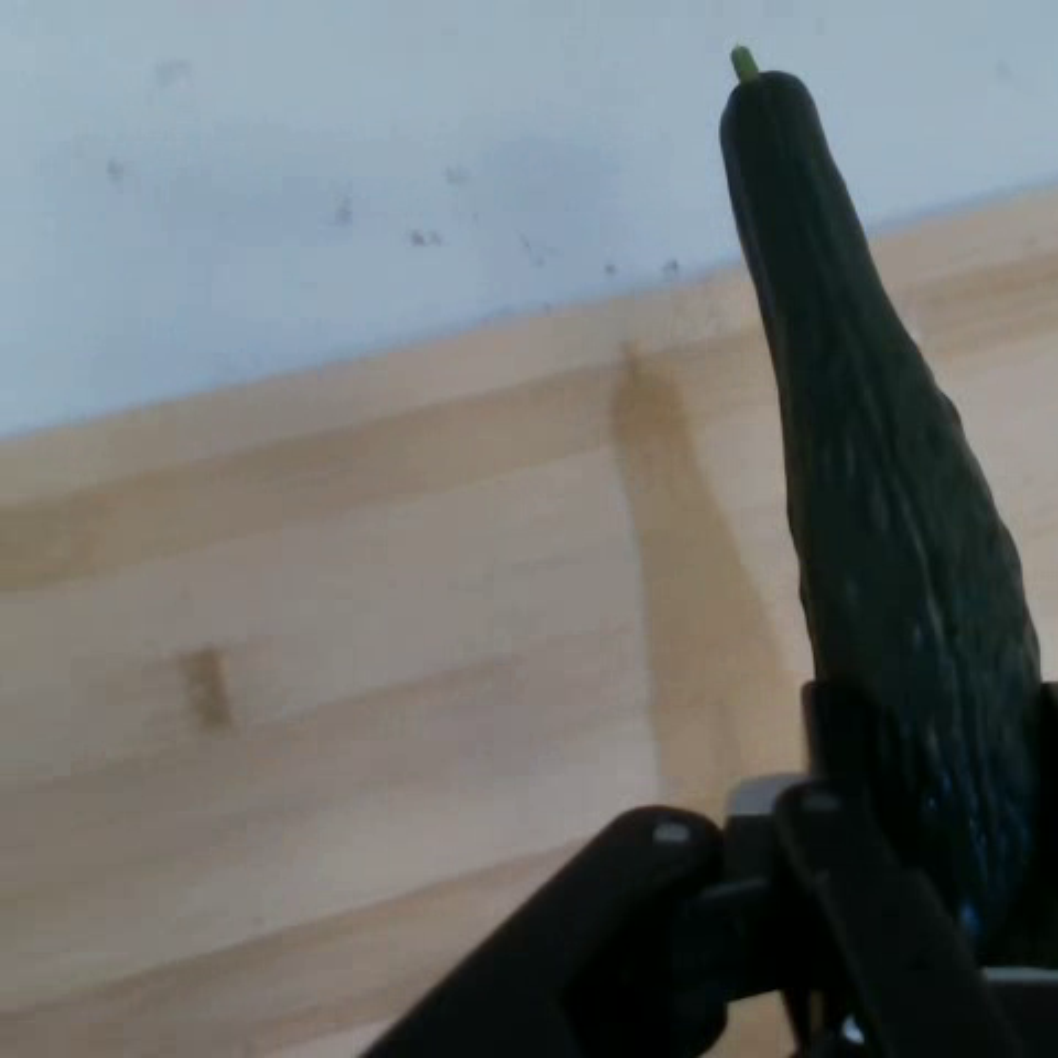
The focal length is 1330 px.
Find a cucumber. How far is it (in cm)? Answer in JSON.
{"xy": [909, 556], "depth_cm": 17.4}
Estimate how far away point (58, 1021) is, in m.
0.286
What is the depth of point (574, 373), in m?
0.356
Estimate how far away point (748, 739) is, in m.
0.316
